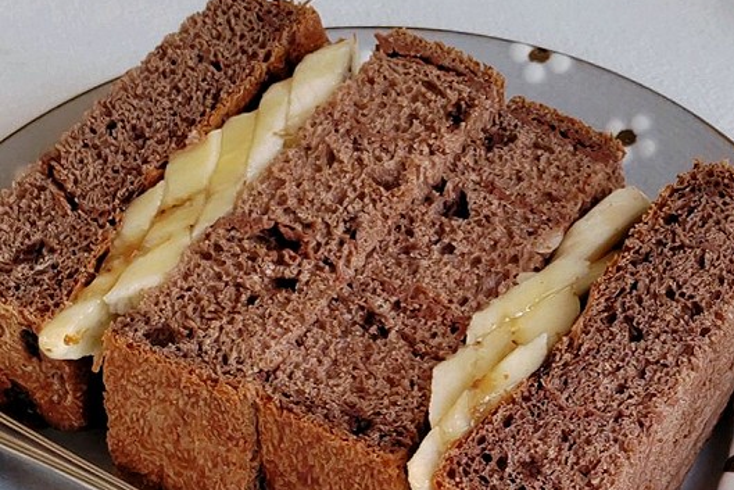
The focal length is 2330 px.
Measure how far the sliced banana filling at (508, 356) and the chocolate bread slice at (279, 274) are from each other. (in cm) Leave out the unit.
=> 4.8
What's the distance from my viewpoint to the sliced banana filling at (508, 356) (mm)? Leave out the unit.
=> 426
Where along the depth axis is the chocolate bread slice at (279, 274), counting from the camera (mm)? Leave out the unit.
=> 438
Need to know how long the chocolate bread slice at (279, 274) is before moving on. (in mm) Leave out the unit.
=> 99
